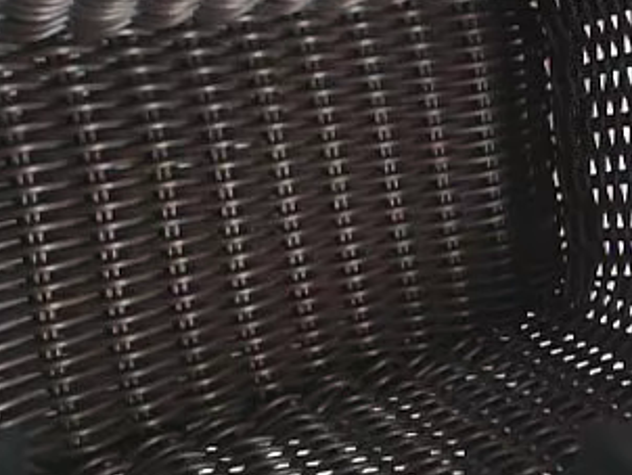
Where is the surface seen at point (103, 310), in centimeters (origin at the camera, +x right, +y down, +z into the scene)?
(-6.0, 2.1, 30.3)

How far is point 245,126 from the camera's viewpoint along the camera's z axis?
322mm

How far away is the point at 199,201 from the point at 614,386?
5.52 inches

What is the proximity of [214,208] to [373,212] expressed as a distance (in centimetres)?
5.5

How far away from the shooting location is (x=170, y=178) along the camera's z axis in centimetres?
31.1

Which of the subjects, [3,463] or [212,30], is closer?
[3,463]

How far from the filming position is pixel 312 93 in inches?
13.08

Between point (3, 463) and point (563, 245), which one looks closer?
point (3, 463)

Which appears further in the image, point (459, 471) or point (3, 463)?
point (459, 471)

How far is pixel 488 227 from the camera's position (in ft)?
1.212

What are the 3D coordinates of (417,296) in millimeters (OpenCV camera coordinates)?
(34, 19, 356)

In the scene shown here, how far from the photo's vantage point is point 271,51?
1.065 feet

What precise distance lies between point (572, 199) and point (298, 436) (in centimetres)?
13.3

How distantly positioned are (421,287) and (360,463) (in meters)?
0.077

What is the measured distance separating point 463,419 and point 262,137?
4.08 inches

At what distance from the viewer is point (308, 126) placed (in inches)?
13.09

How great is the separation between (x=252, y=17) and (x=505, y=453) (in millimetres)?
145

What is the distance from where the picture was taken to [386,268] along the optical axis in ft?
1.146

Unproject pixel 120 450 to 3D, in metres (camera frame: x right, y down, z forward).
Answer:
(-0.055, 0.060, 0.304)

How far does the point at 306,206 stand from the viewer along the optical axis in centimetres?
33.3

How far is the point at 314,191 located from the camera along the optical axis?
335mm
